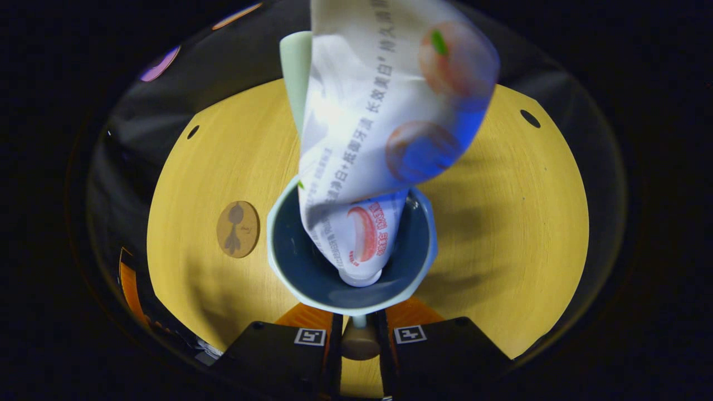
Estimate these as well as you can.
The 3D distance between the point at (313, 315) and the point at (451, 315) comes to 145 mm.
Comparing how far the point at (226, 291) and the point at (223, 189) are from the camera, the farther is the point at (223, 189).
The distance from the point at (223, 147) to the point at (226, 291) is 283 mm.
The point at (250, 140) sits 241 mm from the camera.
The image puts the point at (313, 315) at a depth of 82 mm.
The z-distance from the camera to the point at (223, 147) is 254 mm.
